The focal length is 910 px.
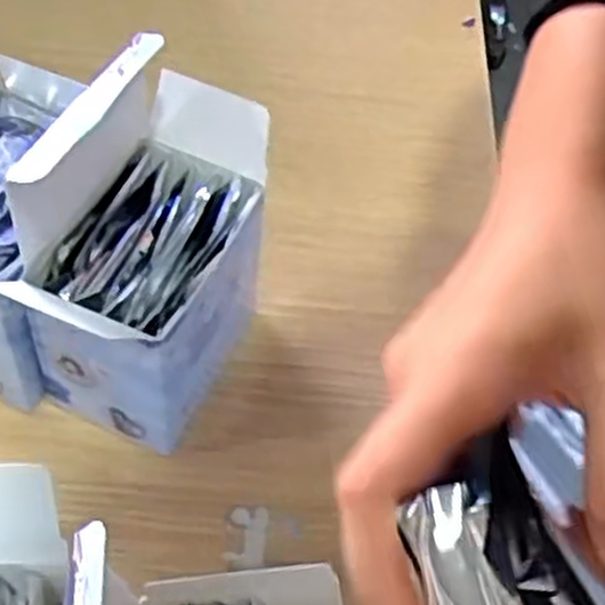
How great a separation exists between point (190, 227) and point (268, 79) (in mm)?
226

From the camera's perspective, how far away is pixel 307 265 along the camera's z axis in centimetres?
51.5

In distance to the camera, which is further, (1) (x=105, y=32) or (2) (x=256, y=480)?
(1) (x=105, y=32)

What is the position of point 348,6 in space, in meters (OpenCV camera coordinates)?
(0.035, -0.221, 0.660)

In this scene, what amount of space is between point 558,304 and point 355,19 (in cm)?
46.9

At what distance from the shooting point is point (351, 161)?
56.5 centimetres

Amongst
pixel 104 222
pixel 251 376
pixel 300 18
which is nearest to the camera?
pixel 104 222

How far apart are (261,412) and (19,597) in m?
0.17

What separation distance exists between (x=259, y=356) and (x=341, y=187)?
0.426ft

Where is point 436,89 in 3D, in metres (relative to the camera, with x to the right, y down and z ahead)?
(0.092, -0.145, 0.606)

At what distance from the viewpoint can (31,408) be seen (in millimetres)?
449

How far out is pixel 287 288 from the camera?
50.4cm

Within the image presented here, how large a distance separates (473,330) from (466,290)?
0.77 inches

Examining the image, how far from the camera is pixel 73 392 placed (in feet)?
1.41

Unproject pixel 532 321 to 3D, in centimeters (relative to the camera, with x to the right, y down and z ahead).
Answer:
(5.9, 0.5, 23.2)

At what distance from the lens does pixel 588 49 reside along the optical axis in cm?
26.3

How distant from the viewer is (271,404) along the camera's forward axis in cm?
46.2

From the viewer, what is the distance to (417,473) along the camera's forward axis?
0.22 meters

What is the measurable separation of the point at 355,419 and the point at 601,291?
0.24 m

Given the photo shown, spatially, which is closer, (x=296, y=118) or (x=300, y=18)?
(x=296, y=118)

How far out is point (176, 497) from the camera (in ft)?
1.41

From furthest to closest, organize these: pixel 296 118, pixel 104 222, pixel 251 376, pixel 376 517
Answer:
pixel 296 118 → pixel 251 376 → pixel 104 222 → pixel 376 517
